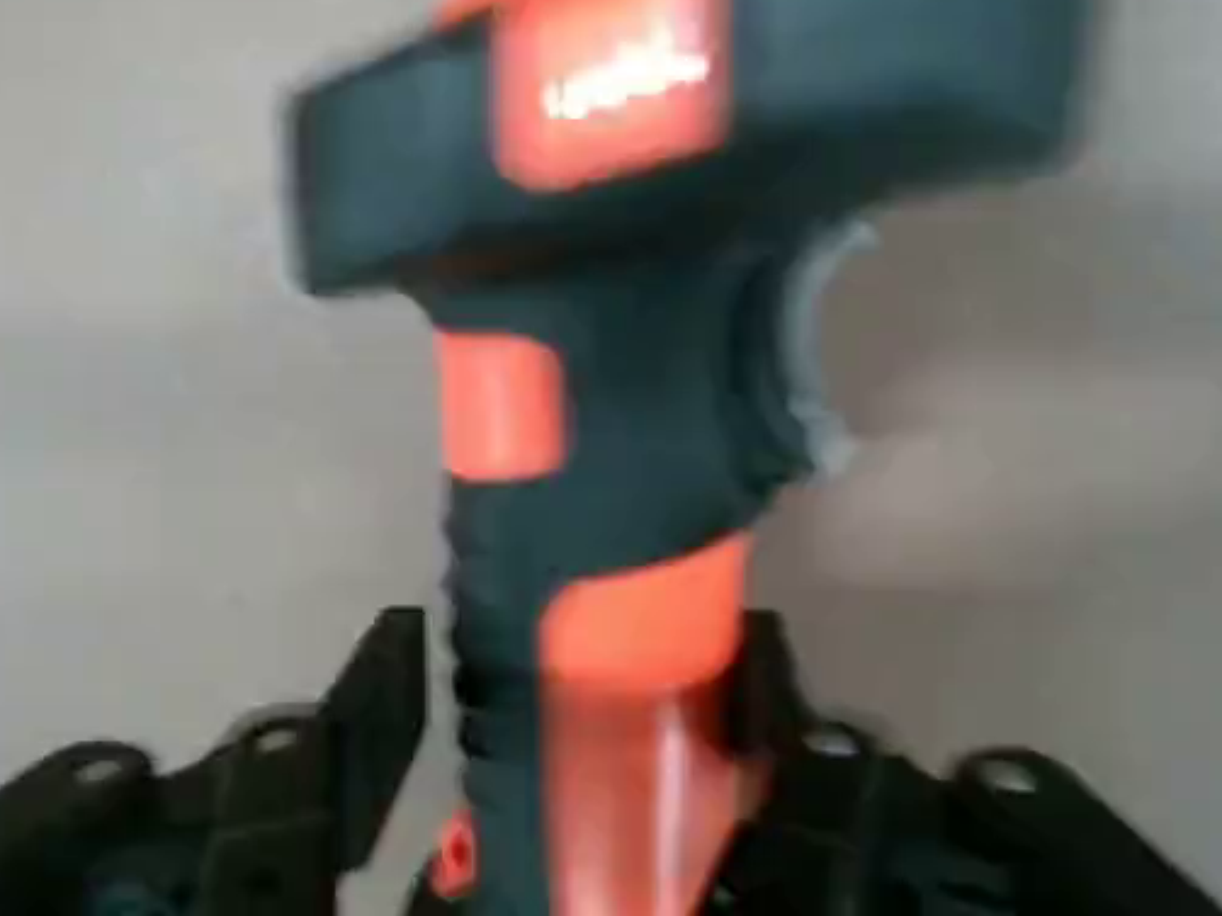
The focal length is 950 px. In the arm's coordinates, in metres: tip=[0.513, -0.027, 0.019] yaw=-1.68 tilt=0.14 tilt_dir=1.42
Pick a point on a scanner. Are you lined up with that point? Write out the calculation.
Scanner: at (628, 404)
Spot straight below the gripper: (581, 651)
Gap right in the image ~ 0.011 m
Gap up in the image ~ 0.046 m
Image right, in the arm's axes = (cos(yaw), sin(yaw)) = (cos(-1.68), sin(-1.68)) = (-0.109, -0.994)
Image up, in the arm's axes = (-sin(yaw), cos(yaw)) = (0.994, -0.109)
Move = gap right * image right + gap up * image up = 0.011 * (-0.109, -0.994) + 0.046 * (0.994, -0.109) = (0.045, -0.016) m
Goal = tip + move = (0.513, -0.027) + (0.045, -0.016) = (0.558, -0.043) m
Distance to move = sqrt(0.045**2 + (-0.016)**2) = 0.048 m
Lined up (within 0.02 m)? 0.048 >= 0.02, so no
